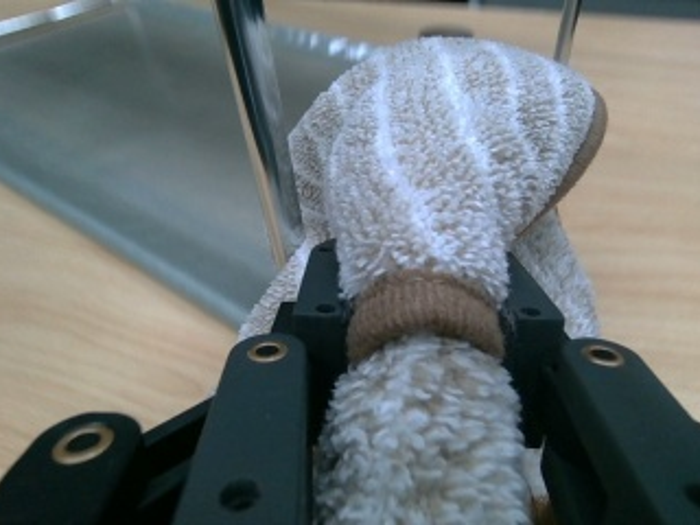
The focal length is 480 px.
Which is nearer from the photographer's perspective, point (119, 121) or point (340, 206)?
point (340, 206)

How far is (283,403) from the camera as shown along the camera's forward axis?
63 mm

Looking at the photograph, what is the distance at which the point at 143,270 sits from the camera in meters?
0.22

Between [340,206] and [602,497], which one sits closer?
[602,497]

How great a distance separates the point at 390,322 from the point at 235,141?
0.26m

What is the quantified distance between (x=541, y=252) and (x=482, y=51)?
54 millimetres

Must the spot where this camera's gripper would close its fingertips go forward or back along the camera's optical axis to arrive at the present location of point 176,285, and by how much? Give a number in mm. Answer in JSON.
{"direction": "forward", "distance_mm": 102}

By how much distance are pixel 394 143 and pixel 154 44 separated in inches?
16.36

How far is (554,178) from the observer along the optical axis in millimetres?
100

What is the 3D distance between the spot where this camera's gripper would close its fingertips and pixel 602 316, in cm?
11.9

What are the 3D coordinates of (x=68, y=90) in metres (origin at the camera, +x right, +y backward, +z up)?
(-0.212, -0.366, 0.130)

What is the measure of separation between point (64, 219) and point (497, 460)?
0.849 ft

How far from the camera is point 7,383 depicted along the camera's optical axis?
0.597ft

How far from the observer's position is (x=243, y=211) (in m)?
0.25

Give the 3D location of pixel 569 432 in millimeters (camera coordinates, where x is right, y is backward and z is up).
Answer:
(31, -66, -24)

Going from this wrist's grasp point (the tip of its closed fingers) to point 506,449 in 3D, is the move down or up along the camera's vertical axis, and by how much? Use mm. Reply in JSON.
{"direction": "down", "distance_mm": 18}

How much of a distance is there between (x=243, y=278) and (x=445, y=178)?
14.3 cm

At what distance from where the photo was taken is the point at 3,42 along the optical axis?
45.0 cm

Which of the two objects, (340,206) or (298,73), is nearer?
(340,206)

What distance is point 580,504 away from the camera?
2.39 inches

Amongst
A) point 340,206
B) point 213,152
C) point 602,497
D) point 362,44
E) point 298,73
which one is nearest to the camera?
point 602,497

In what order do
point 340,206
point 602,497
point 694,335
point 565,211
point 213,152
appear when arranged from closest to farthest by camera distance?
point 602,497
point 340,206
point 694,335
point 565,211
point 213,152

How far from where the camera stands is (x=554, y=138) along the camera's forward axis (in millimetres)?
102

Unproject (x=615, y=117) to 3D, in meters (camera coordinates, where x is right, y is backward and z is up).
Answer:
(0.175, -0.305, 0.096)

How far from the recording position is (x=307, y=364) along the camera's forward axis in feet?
0.24

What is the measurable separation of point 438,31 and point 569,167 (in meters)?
0.38

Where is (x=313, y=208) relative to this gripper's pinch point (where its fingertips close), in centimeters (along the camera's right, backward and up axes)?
(-2.3, -1.7, 2.1)
